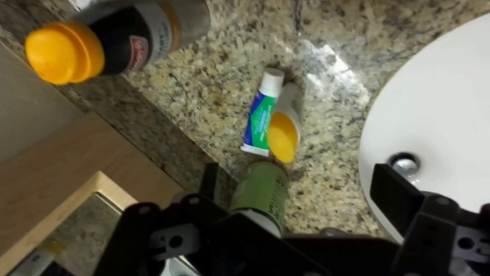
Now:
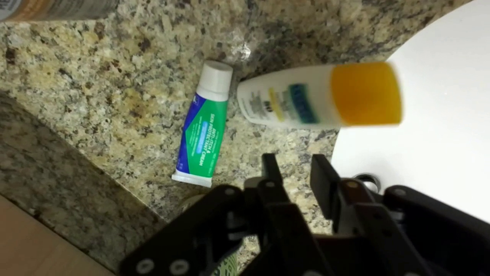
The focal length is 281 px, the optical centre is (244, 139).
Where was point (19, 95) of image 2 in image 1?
[144, 90]
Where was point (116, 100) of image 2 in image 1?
[204, 94]
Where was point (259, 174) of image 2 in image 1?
[303, 148]
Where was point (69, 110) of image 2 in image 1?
[174, 100]
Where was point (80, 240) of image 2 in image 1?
[186, 185]
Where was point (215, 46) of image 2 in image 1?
[272, 57]
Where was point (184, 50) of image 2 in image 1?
[251, 60]
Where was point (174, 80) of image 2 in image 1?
[244, 81]
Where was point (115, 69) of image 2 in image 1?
[205, 73]
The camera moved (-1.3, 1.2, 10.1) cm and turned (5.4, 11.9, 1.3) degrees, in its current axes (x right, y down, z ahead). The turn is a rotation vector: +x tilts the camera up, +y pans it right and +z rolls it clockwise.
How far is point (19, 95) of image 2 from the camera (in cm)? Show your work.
Match in image 1: (144, 90)
Lens distortion: small
Without the rotation = (144, 90) rotated by (-5.4, -11.9, -1.3) degrees = (73, 117)
Disparity in x = 73 - 19 = 54 px
Pixels from centre = 73 - 244 = -171 px
Depth = (focal length * move right - pixels from centre * move ahead) / disparity = (281 * (-1.3) - (-171) * 10.1) / 54 = (-365.3 - (-1727.1)) / 54 = 1361.8 / 54 = 25.2 cm
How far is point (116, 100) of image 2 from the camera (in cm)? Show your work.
Match in image 1: (204, 94)
Lens distortion: small
Without the rotation = (204, 94) rotated by (-5.4, -11.9, -1.3) degrees = (142, 121)
Disparity in x = 142 - 116 = 26 px
Pixels from centre = 142 - 244 = -102 px
Depth = (focal length * move right - pixels from centre * move ahead) / disparity = (281 * (-1.3) - (-102) * 10.1) / 26 = (-365.3 - (-1030.2)) / 26 = 664.9 / 26 = 25.6 cm
